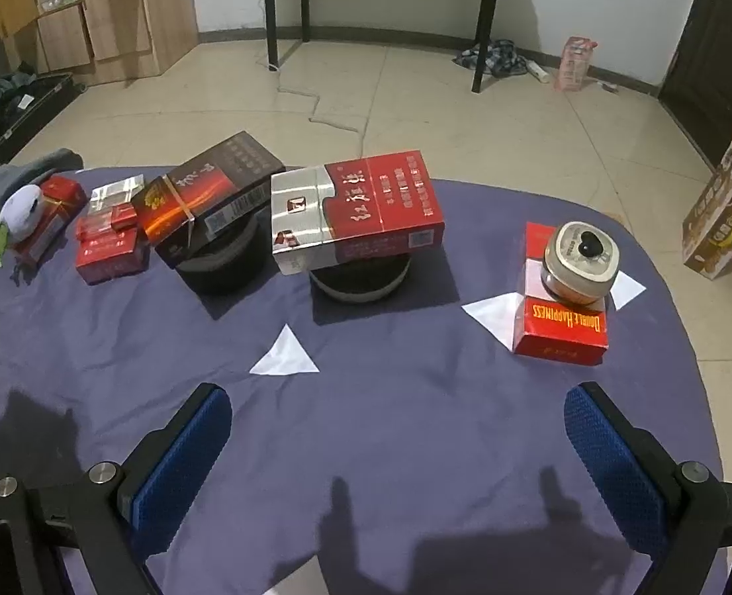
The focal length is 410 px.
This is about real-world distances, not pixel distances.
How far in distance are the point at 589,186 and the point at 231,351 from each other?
3.769 feet

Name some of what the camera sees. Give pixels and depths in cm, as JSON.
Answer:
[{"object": "red carton", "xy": [356, 210], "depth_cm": 20.7}]

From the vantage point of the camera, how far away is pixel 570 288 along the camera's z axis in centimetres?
21.0

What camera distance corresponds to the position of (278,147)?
3.608ft

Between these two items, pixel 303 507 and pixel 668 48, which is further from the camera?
pixel 668 48

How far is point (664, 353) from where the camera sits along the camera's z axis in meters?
0.23

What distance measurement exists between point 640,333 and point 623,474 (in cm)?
22.1

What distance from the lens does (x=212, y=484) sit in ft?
0.67

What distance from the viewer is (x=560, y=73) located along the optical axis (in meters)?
1.35

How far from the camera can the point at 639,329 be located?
0.24 m

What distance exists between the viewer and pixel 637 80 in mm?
1450

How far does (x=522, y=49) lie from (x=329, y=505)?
1928 mm

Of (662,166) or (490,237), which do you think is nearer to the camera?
(490,237)

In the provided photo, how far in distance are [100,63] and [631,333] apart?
2074 millimetres

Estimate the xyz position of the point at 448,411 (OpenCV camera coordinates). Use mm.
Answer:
(46, 66, 225)

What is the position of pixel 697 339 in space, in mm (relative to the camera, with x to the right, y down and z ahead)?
(793, 117, 744)

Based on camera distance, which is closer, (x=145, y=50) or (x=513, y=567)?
(x=513, y=567)

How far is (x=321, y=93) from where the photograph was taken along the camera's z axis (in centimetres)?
128.8
